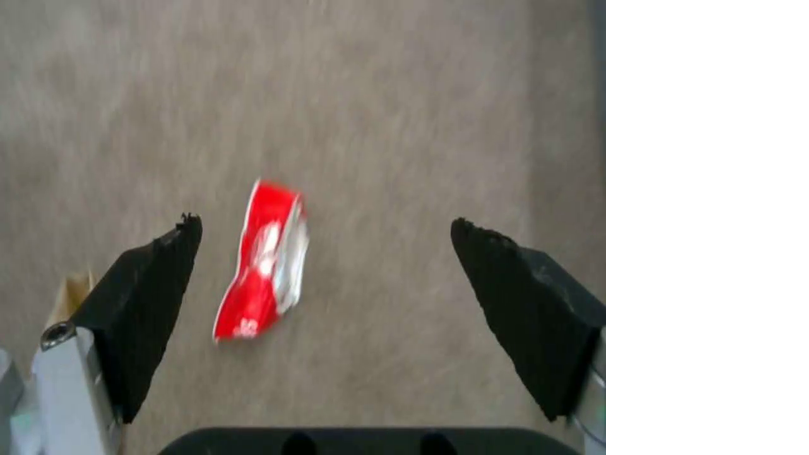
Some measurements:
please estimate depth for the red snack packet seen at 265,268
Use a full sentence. In camera coordinates, the red snack packet seen at 265,268 has a depth of 34.7 centimeters.
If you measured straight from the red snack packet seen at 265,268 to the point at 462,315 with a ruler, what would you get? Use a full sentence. The distance from the red snack packet seen at 265,268 to the point at 462,315 is 25.7 centimeters.
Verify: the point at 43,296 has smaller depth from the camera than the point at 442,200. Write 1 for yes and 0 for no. 1
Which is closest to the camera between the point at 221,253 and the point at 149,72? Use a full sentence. Weighing the point at 221,253 against the point at 149,72 for camera distance, the nearer is the point at 221,253.
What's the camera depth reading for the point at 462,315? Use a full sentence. The point at 462,315 has a depth from the camera of 39.4 centimeters.
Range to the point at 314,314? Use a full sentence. The estimated depth of the point at 314,314 from the camera is 37.9 centimeters.
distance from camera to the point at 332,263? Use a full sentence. From where the picture was taken, the point at 332,263 is about 40.4 centimeters away.
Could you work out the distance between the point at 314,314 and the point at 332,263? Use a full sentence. A straight line from the point at 314,314 to the point at 332,263 would be 5.8 centimeters long.
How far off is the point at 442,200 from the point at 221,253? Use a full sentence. The vector from the point at 221,253 to the point at 442,200 has a length of 32.1 centimeters.
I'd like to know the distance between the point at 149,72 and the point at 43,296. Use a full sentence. The direct distance between the point at 149,72 and the point at 43,296 works out to 28.7 centimeters.
